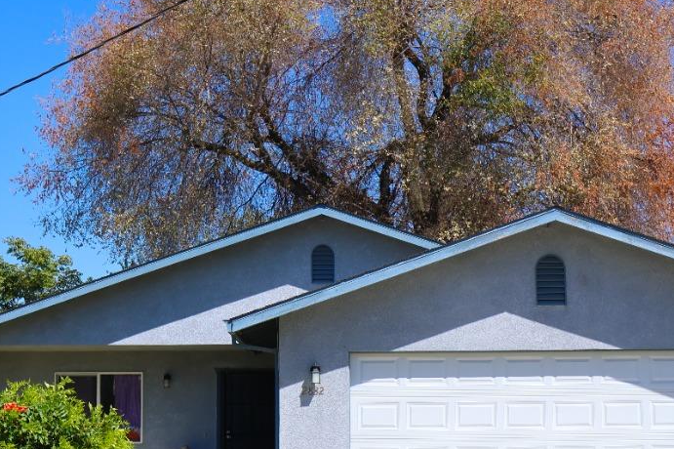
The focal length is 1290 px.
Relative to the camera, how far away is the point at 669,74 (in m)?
28.5

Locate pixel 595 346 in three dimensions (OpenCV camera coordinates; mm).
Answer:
(3355, 1591, 16827)

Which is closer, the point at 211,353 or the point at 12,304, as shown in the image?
the point at 211,353

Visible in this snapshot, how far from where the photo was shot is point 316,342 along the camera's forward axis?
16.8 metres

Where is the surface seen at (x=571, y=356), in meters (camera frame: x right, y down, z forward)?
(3.05, 1.72, 16.88)

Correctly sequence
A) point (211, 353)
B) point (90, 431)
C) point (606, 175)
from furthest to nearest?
point (606, 175) > point (211, 353) > point (90, 431)

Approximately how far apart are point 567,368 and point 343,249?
4.75 meters

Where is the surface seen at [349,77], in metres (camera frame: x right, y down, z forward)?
(0.27, -3.14, 27.75)

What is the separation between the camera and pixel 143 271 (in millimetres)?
19652

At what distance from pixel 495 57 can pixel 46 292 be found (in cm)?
1427

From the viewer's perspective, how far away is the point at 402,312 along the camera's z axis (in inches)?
665

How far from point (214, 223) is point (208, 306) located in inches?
336

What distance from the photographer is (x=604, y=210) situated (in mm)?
26462

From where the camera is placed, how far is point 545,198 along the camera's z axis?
1022 inches

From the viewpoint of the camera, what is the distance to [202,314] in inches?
789

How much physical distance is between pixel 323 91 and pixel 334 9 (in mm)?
1806

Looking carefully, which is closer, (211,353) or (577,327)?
(577,327)

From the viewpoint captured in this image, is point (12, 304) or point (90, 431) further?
point (12, 304)

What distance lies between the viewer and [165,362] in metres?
21.8

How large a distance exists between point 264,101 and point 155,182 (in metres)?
2.99

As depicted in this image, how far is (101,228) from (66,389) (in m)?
17.1

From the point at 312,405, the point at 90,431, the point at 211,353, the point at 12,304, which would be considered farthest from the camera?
the point at 12,304

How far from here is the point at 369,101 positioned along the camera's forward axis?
27532 mm
